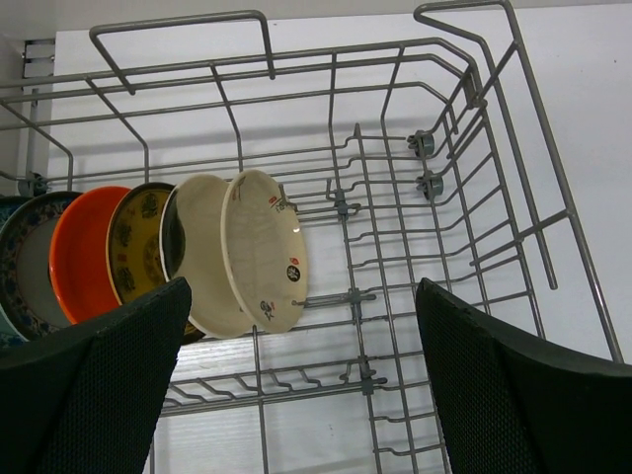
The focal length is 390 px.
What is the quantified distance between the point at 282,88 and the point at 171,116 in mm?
147

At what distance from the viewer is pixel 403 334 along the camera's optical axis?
1.428 feet

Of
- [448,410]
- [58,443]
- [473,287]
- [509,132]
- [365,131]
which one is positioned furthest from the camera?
[365,131]

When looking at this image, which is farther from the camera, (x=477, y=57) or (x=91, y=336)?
(x=477, y=57)

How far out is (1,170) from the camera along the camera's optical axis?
420mm

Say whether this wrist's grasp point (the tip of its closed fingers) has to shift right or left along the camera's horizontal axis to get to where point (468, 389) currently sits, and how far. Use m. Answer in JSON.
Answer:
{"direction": "right", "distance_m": 0.045}

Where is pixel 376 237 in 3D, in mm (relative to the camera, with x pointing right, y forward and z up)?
(65, 418, 3)

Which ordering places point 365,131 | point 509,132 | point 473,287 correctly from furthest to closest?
point 365,131 > point 473,287 > point 509,132

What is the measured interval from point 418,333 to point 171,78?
17.45 inches

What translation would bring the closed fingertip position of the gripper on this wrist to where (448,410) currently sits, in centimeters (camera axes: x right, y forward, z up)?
(4.5, -3.6, -3.3)

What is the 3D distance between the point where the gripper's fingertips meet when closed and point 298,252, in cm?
27.9

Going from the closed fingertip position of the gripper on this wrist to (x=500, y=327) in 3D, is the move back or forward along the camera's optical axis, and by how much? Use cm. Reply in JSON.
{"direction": "back", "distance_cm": 5.3}

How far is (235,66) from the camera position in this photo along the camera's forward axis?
513 mm

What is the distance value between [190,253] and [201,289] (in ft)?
0.11

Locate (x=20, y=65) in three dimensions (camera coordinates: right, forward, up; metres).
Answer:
(-0.387, 0.503, 0.229)

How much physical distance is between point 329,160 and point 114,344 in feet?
1.35

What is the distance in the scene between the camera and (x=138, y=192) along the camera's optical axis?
332mm

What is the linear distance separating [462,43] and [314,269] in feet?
1.27

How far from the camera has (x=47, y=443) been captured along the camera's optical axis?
7.3cm

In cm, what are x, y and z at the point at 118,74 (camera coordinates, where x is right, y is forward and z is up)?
(-16.8, 32.7, 14.2)

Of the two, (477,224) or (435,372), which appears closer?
(435,372)

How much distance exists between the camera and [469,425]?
99mm

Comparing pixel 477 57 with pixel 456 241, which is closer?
pixel 456 241

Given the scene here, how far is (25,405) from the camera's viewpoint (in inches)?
2.64

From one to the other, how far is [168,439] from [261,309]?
184mm

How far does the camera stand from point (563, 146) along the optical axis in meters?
0.51

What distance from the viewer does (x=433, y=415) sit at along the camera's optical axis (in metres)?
0.41
